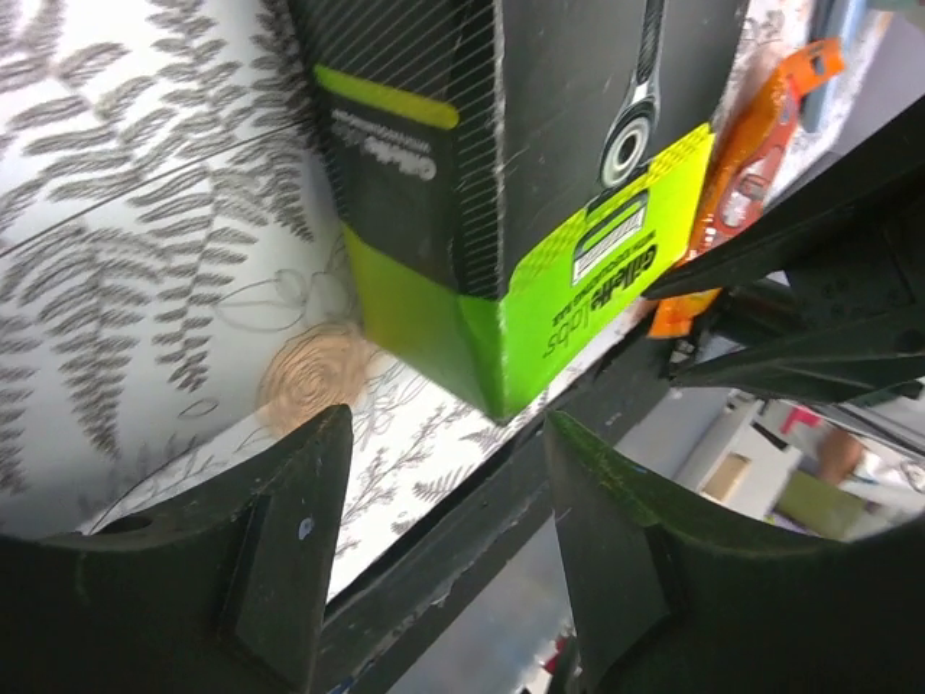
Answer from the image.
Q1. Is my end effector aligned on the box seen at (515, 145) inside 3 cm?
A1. no

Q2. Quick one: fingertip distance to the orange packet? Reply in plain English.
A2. Measured at the fingertips, my distance to the orange packet is 27.4 cm.

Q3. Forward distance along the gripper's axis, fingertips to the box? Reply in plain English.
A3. Only counting the approach direction, the box is forward of the fingertip plane by 0.7 cm.

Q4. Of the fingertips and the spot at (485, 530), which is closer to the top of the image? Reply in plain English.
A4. The fingertips are closer to the top edge than the spot at (485, 530).

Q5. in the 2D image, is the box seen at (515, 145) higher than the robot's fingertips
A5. Yes.

